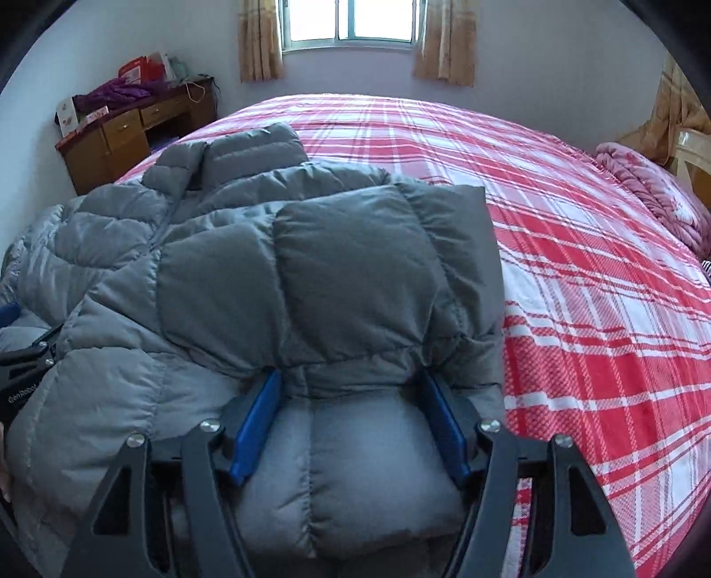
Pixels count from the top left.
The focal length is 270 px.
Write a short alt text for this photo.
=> Grippers at a gray puffer jacket on a plaid-covered bed in a bedroom.
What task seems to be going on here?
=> Grippers appear to be folding or arranging a gray puffer jacket on a bed.
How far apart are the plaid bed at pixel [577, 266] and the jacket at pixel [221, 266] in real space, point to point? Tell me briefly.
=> Approximately 10.7 in.
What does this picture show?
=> A gray quilted puffer garment lies on a bed with a red and white plaid cover, with gripper jaws in the foreground and a window and wooden desk in the background.
